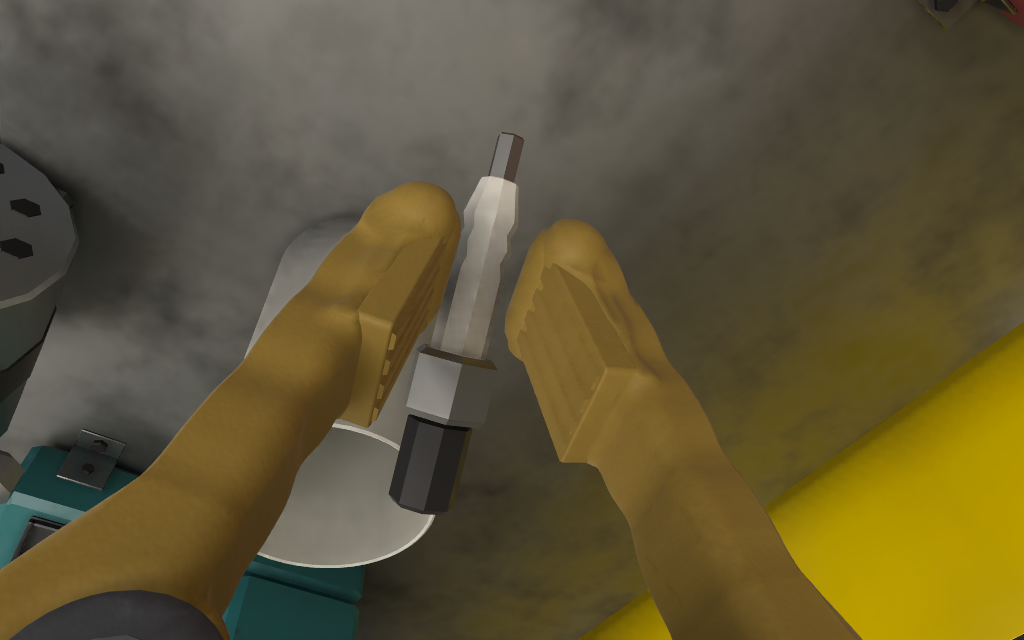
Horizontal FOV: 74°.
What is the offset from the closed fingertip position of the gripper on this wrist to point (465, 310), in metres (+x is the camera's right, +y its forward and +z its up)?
(-0.004, 0.002, -0.009)

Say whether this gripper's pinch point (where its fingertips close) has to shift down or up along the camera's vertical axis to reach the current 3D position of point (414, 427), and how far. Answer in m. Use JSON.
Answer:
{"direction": "down", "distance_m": 0.033}

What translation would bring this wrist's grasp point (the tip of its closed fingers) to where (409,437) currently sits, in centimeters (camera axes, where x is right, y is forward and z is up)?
(-1.5, 0.4, -3.5)

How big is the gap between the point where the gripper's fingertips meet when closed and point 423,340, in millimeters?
181

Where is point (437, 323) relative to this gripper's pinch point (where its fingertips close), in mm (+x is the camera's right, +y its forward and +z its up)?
(-10, 6, -12)

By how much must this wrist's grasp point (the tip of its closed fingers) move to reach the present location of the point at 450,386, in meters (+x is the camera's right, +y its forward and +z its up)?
(-0.007, -0.001, -0.024)

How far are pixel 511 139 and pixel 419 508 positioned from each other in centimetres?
7.7

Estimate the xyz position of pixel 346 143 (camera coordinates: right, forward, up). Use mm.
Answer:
(-82, 335, 87)

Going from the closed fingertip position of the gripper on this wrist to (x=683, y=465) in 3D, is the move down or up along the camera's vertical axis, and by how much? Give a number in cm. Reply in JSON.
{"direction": "down", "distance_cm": 3.1}

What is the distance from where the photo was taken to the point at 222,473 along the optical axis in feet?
0.230

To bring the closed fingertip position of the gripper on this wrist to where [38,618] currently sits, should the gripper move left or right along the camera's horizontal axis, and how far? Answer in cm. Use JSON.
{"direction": "left", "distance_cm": 3.1}

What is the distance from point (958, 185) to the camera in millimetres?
371

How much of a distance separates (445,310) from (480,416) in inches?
0.90

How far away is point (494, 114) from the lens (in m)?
0.330

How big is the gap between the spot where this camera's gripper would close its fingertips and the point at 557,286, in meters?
0.022

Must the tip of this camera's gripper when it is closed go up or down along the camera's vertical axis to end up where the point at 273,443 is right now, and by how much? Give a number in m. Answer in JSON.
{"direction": "down", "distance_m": 0.025}

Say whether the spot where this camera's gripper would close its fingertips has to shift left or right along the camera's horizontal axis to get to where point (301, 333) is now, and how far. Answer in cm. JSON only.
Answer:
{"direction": "left", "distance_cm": 2.2}

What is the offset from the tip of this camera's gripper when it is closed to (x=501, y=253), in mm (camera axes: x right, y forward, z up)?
(3, 4, 3)

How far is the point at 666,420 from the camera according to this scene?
98mm
